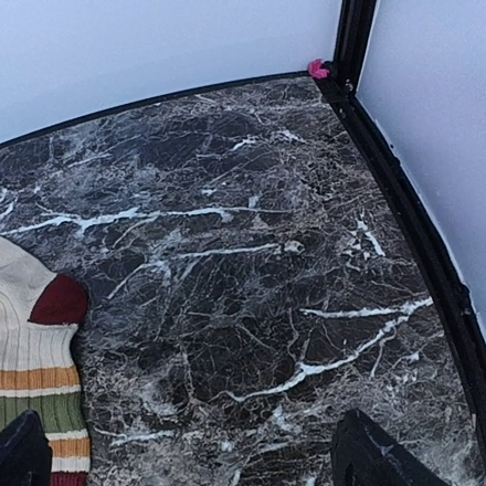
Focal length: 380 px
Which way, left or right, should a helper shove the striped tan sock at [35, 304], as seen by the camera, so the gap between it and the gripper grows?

left

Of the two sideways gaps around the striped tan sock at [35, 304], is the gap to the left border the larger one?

no

